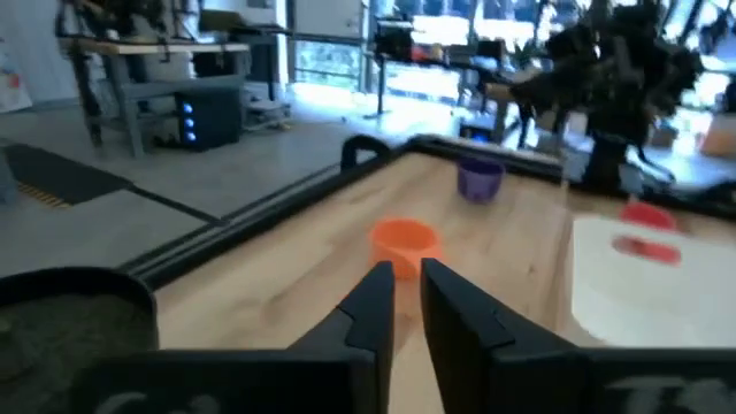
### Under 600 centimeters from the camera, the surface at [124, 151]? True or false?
True.

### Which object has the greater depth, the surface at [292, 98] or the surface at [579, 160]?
The surface at [292, 98] is the farther one.

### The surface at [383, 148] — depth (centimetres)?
73 centimeters or so.

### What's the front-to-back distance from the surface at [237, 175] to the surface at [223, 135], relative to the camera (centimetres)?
Roughly 65 centimeters.

